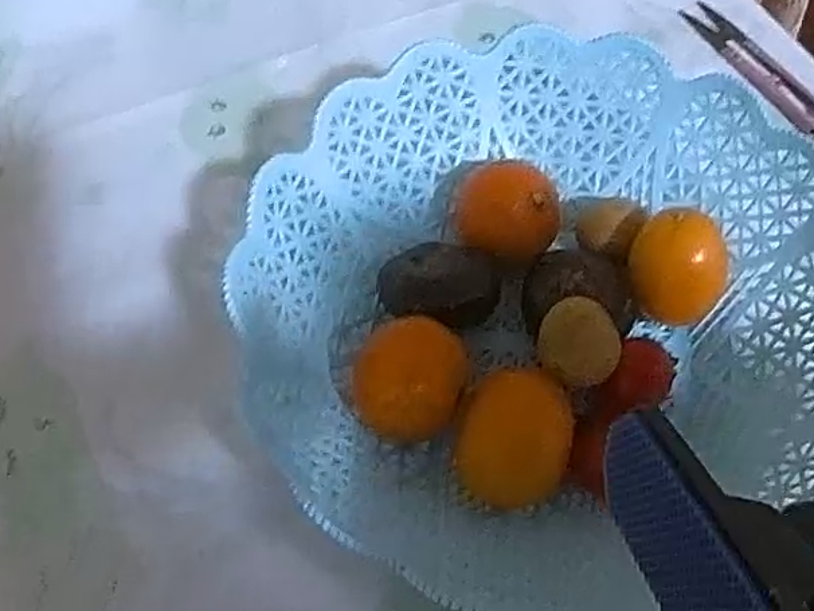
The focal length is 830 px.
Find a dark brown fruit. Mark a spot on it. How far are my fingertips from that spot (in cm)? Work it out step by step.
Where the fingertips would meet: at (288, 402), depth ≈ 13.1 cm
Dark brown fruit: at (434, 278), depth ≈ 26.7 cm
Ahead = object depth - fingertip depth = 26.7 - 13.1 = 13.6 cm
Right of the fingertips ≈ 4.8 cm
Down from the fingertips ≈ -0.5 cm
Straight-line distance = sqrt(ahead^2 + right^2 + down^2) = sqrt(13.6^2 + 4.8^2 + (-0.5)^2) = 14.4 cm
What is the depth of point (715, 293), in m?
0.257
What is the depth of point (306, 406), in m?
0.243
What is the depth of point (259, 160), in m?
0.347
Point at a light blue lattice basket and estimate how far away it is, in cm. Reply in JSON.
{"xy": [785, 369], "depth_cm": 23.7}
